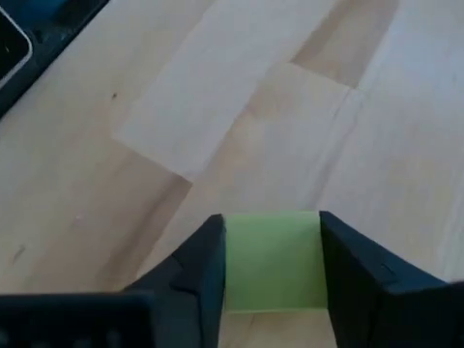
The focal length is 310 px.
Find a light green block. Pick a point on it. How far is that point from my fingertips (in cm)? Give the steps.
Where the fingertips would meet: at (270, 228), depth ≈ 10.9 cm
Light green block: at (275, 281), depth ≈ 9.4 cm
Ahead = object depth - fingertip depth = 9.4 - 10.9 = -1.5 cm
Right of the fingertips ≈ 0.0 cm
Down from the fingertips ≈ 1.4 cm
Distance = sqrt(ahead^2 + right^2 + down^2) = sqrt((-1.5)^2 + 0.0^2 + 1.4^2) = 2.1 cm
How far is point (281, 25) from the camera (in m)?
0.141
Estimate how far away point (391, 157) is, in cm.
11.6
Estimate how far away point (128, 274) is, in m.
0.107
